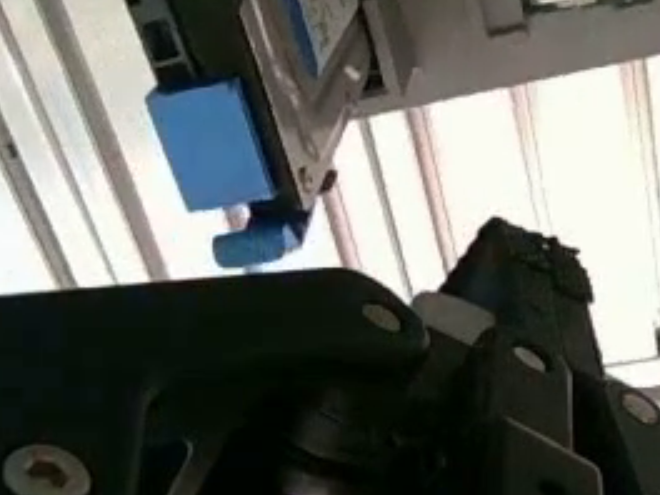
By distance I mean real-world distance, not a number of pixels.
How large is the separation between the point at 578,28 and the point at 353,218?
0.11 m

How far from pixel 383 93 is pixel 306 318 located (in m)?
0.23

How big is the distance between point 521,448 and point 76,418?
0.04 metres

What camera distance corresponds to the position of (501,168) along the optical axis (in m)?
0.38

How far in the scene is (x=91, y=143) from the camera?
40.1cm

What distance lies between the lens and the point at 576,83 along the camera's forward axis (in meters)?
0.36

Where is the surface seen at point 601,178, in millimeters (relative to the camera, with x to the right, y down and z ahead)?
(103, -26, 371)

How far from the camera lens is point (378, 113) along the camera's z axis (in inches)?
14.46

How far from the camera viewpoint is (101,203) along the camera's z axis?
41.2 cm

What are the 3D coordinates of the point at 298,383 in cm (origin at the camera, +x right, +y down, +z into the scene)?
(-0.3, 1.4, 10.2)

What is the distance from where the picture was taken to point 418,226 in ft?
1.29

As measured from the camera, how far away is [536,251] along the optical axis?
0.16 m

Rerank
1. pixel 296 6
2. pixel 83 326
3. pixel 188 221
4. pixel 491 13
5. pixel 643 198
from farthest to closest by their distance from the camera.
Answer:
pixel 188 221, pixel 643 198, pixel 491 13, pixel 296 6, pixel 83 326

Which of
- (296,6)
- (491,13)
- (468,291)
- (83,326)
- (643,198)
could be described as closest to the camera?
(83,326)

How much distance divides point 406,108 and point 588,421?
0.25m

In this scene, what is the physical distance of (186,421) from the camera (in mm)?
95

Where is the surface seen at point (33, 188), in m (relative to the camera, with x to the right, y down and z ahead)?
(-0.117, -0.022, 0.418)

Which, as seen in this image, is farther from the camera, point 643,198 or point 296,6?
point 643,198

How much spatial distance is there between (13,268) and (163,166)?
0.09 metres

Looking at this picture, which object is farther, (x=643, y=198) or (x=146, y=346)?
(x=643, y=198)

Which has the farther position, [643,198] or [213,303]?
[643,198]

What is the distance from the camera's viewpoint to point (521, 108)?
14.37 inches

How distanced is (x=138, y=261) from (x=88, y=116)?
0.06 metres
